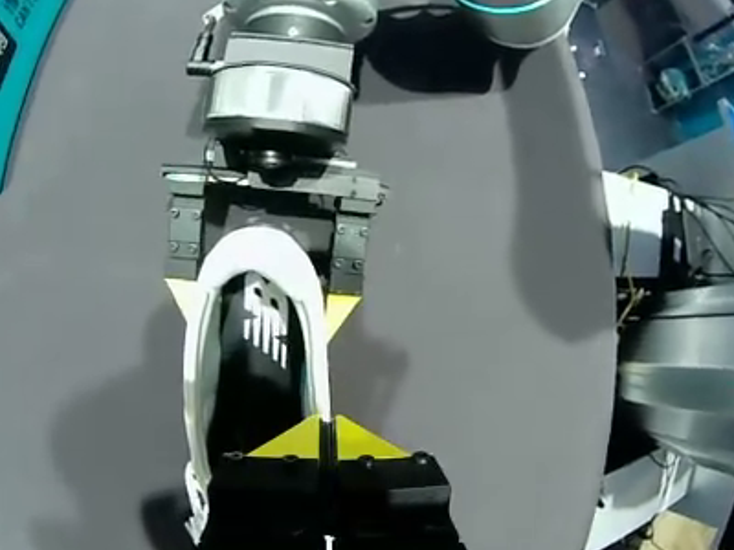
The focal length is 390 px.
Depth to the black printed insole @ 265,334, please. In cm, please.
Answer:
23.5 cm
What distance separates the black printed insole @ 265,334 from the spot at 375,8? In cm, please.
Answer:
20.9 cm
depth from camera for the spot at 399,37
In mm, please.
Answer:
328 mm
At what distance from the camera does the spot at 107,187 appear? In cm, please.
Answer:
25.3 cm
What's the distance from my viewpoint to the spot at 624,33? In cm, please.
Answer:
159.1 cm
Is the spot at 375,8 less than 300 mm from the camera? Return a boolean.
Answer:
true
